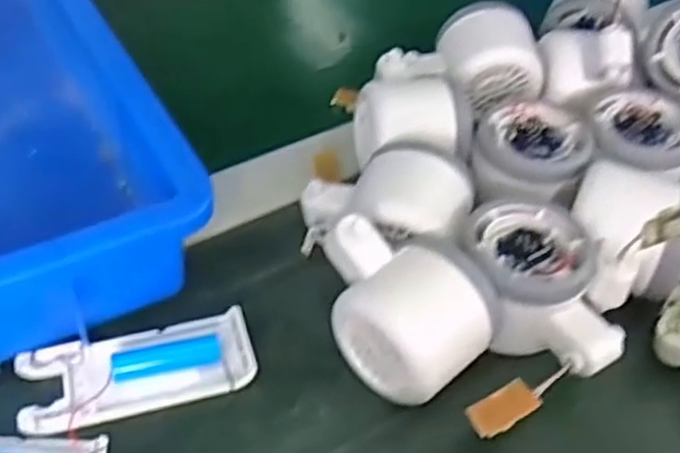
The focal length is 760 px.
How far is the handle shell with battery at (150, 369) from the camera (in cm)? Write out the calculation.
Opposite edges: (16, 416), (256, 358)
Real span ≈ 11.4 cm
Apparent span = √((256 − 16)² + (416 − 358)²) = 247 px
Distance from the camera = focal length × real span / apparent span = 760 × 11.4 / 247 = 35.1 cm
